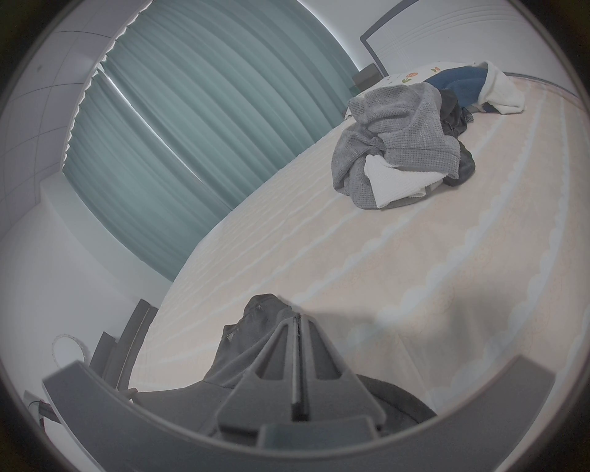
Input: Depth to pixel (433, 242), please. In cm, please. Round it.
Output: 13 cm
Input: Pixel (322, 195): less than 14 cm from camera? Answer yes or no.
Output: No
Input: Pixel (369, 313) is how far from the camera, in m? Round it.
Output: 0.13 m
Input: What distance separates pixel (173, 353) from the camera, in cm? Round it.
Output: 30 cm
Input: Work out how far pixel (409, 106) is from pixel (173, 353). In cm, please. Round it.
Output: 69 cm
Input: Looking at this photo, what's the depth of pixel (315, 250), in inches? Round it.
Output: 9 in
